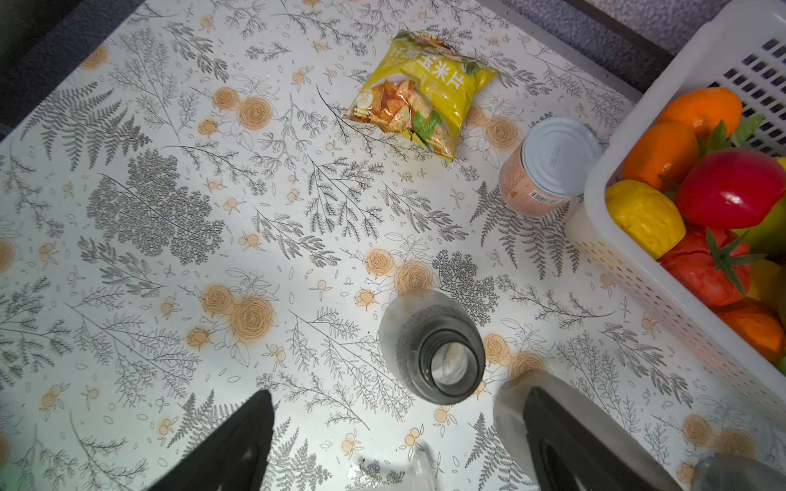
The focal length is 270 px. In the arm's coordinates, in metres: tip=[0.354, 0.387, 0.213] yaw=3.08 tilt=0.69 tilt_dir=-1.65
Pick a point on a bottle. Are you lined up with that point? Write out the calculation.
Bottle: pixel (430, 336)
Spot straight below the gripper: (394, 344)
Error right in the image ≈ 0.017 m
Error up in the image ≈ 0.018 m
Image right, in the arm's axes = (cos(yaw), sin(yaw)) = (cos(3.08), sin(3.08)) = (-0.998, 0.062)
Image up, in the arm's axes = (-sin(yaw), cos(yaw)) = (-0.062, -0.998)
Move = error right × image right + error up × image up = 0.017 × (-0.998, 0.062) + 0.018 × (-0.062, -0.998) = (-0.018, -0.017) m
Target = tip + move = (0.354, 0.387) + (-0.018, -0.017) = (0.336, 0.370) m
Distance to move = √((-0.018)² + (-0.017)²) = 0.025 m
Lined up (within 0.02 m)? 0.025 ≥ 0.02, so no
